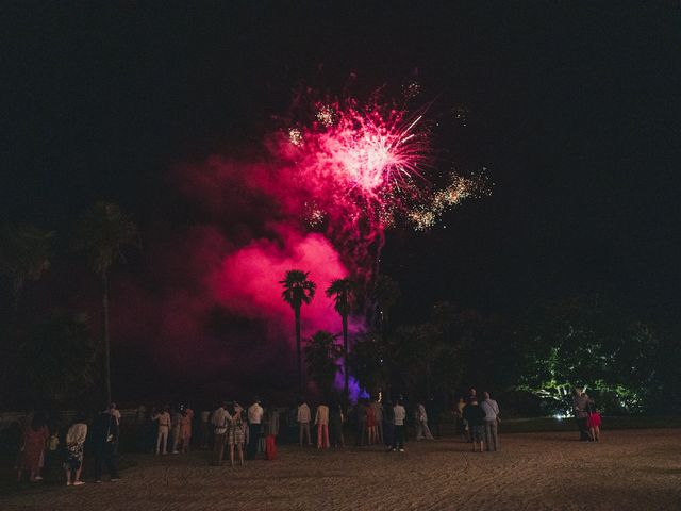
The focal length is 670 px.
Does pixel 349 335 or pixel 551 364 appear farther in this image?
pixel 349 335

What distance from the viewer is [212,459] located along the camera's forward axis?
20.2 m

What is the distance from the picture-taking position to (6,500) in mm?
12922

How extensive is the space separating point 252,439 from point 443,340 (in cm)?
5492

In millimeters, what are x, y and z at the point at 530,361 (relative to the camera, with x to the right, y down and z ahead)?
(15055, 8392, 53219)

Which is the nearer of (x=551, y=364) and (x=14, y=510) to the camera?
(x=14, y=510)

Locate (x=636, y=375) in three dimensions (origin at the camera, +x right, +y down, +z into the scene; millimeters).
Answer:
(22013, 8892, 49875)

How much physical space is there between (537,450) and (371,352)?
4204cm

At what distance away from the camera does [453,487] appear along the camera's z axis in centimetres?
1306

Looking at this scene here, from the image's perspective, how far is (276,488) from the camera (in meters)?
13.7

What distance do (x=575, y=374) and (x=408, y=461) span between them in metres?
37.0

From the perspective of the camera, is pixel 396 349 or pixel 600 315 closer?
pixel 600 315

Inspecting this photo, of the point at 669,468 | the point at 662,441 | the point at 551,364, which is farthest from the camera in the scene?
the point at 551,364

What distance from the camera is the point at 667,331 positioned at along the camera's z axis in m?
53.5

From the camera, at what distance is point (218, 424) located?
18.6 metres

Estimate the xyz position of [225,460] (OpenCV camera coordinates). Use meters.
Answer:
(-3.41, 6.05, 19.84)

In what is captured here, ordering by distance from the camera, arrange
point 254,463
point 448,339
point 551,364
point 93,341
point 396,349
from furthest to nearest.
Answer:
point 448,339, point 396,349, point 551,364, point 93,341, point 254,463

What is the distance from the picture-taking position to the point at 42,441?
15828 millimetres

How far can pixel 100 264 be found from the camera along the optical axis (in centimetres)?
3775

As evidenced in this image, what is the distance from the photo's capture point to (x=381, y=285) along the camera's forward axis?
206 ft

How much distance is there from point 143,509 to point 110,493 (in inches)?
98.5

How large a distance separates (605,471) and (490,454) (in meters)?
4.84

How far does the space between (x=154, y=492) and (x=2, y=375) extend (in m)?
48.2
